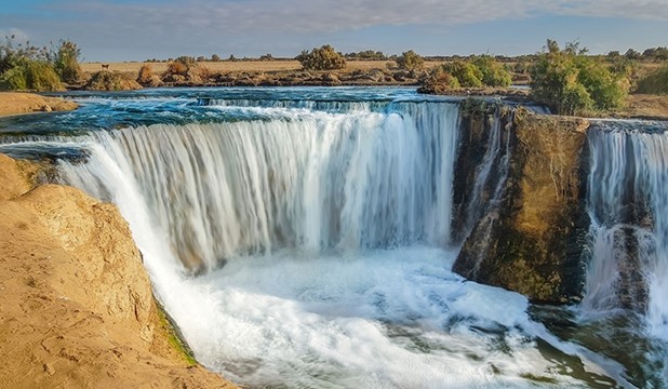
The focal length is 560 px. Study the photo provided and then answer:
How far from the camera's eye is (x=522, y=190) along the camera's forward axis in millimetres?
12383

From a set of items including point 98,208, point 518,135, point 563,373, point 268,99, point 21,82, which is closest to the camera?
point 98,208

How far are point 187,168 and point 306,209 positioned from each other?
3209 mm

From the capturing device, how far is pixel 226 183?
13.1 m

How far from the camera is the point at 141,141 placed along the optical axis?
12320 millimetres

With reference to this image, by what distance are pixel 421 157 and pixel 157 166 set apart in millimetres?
6707

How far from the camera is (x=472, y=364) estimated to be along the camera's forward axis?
919cm

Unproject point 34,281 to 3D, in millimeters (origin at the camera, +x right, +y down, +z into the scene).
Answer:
(-2887, 837, 5430)

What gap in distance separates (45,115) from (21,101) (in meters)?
1.78

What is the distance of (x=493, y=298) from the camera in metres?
11.8

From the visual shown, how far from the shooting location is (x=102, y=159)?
11.0 m

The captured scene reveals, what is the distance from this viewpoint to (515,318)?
1102 centimetres

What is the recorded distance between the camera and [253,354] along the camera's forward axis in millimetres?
9078

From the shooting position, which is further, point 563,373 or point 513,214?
point 513,214

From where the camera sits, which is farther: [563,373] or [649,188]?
[649,188]

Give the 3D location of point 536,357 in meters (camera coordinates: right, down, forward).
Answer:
(3.44, 2.76, 9.56)

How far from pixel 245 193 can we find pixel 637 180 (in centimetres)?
855

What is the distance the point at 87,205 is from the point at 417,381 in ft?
17.6

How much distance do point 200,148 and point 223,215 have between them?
1625 mm

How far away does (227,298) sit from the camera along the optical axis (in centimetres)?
1109

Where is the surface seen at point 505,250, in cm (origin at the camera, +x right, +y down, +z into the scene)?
(377, 122, 1240)

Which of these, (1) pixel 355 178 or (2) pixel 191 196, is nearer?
(2) pixel 191 196

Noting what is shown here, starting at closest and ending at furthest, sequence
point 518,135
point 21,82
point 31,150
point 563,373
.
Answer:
point 563,373
point 31,150
point 518,135
point 21,82
